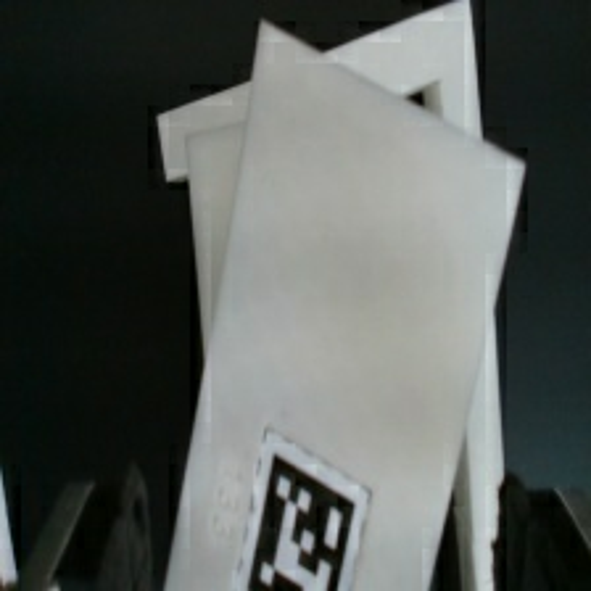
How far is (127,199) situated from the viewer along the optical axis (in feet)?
0.83

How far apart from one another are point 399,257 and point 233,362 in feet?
0.13

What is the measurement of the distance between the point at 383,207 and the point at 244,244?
1.22 inches

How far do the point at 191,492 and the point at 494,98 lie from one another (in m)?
0.23

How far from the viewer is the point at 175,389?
0.862 ft

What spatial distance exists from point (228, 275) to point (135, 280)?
18.4cm

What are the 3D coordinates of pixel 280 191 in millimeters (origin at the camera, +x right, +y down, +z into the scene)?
(-4, -12, 91)

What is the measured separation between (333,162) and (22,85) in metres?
0.24

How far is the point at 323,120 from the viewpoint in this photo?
0.293 feet

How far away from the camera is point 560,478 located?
267mm

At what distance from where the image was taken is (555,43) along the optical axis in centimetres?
24.5

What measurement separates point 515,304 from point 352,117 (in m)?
0.21

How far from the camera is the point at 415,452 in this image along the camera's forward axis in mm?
92

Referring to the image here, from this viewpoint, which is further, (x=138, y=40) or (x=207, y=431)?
(x=138, y=40)

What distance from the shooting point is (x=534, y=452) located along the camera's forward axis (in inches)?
10.48

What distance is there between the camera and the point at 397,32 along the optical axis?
0.723 ft

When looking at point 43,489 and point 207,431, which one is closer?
point 207,431

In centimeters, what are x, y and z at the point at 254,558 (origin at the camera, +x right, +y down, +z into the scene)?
(-1.0, 3.4, 9.4)

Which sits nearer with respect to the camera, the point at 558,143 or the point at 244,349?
the point at 244,349

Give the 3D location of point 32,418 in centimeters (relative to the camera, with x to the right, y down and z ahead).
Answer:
(-16.8, 4.5, 26.3)

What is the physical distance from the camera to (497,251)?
0.09 m
